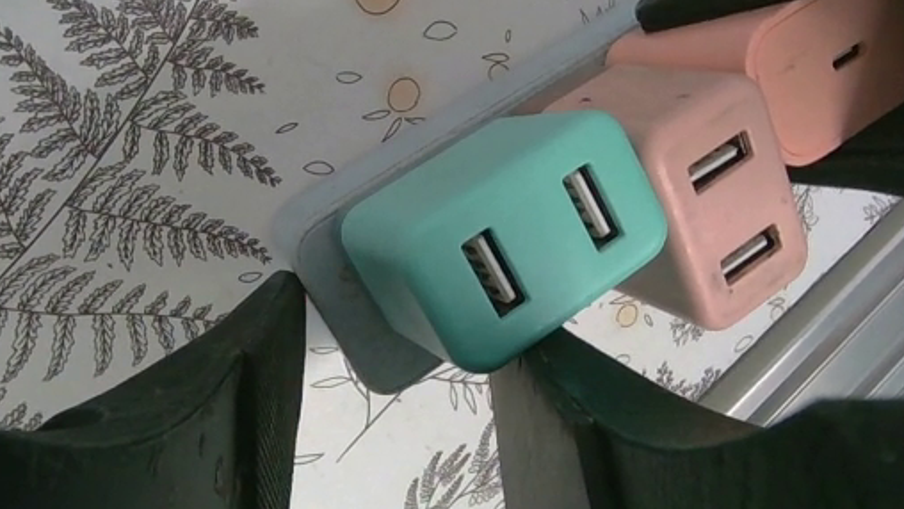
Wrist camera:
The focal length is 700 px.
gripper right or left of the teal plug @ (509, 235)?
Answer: left
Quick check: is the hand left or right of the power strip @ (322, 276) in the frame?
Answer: right
